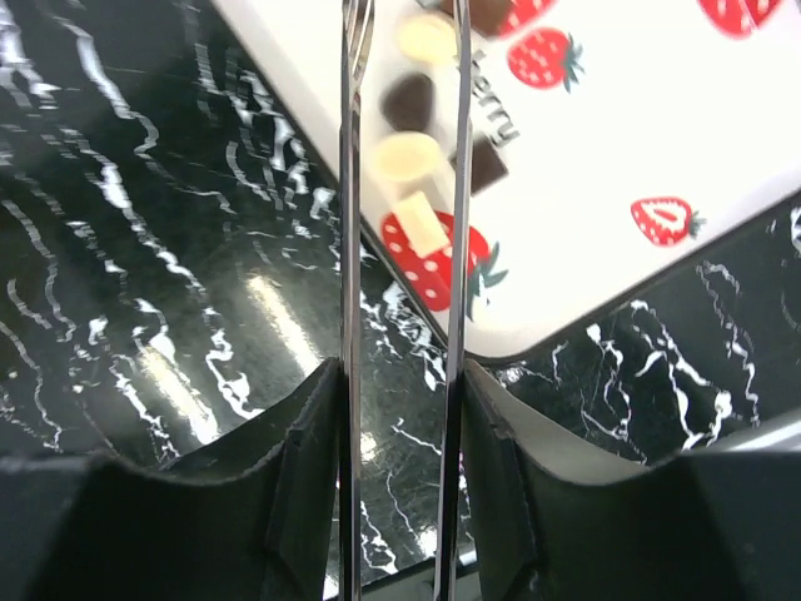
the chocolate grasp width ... 0.031 metres
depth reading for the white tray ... 0.291 metres
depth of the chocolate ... 0.285 metres
